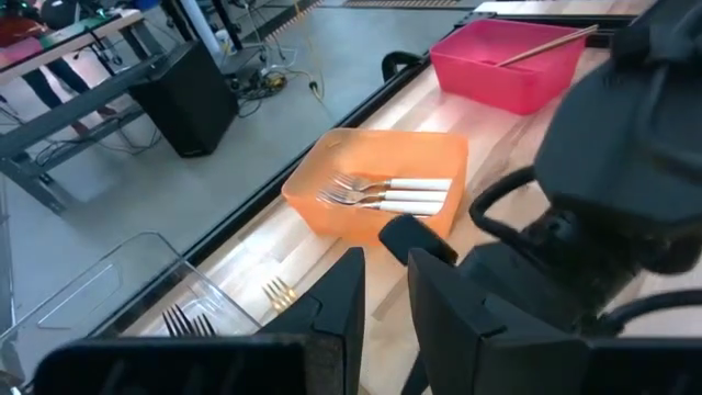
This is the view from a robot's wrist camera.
1. How far must the end effector travel sideways and vertically to aim directly at the gold fork @ (279, 291)? [cm]
9 cm left and 17 cm down
2. Forward gap along the gripper's axis between gripper tips and the red plastic bin @ (518, 87)? [cm]
39 cm
3. Is the closest approach of the TCP's axis to the orange rectangular plastic bin @ (371, 154) within 3.2 cm? (Y/N)
N
4. What up/down adjustment of the end effector, in its own frame, centers it on the red plastic bin @ (518, 87)? [cm]
4 cm up
5. What's the distance to the orange rectangular plastic bin @ (371, 154) from the camera position? [cm]
46 cm
6. Is the red plastic bin @ (518, 87) left or right of the robot hand?
right
